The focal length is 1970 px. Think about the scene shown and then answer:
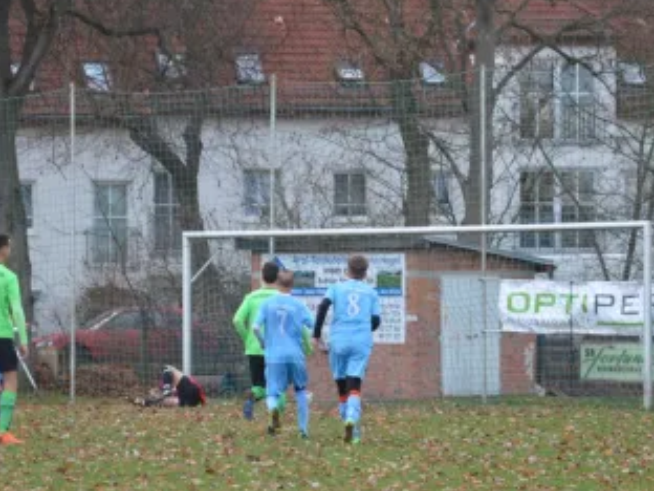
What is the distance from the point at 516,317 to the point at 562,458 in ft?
29.7

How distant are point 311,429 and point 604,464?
5.08 meters

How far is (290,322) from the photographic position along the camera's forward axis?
20.2m

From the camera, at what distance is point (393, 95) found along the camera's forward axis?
2867 centimetres

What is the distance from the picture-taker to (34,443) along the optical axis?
19.8 meters

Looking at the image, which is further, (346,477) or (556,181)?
(556,181)

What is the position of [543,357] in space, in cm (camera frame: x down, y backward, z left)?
(156, -2740, -302)

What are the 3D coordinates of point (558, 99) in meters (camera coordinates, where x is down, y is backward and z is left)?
(-2.10, -28.46, -3.35)

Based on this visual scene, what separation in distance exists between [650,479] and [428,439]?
14.7 ft

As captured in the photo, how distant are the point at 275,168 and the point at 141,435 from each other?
28.2 feet

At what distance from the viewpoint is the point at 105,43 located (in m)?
35.8

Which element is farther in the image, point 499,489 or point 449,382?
point 449,382

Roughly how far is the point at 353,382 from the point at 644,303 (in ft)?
24.2

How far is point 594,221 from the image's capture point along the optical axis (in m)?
28.0

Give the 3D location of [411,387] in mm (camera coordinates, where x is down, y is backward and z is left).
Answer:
(1991, -27672, -1194)

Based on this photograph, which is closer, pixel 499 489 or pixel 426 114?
pixel 499 489

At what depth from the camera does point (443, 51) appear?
37.3 m

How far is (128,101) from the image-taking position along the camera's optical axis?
2958 cm

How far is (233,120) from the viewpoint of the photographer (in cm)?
2914

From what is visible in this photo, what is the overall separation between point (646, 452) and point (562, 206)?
9.67 meters

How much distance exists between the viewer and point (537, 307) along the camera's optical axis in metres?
27.0
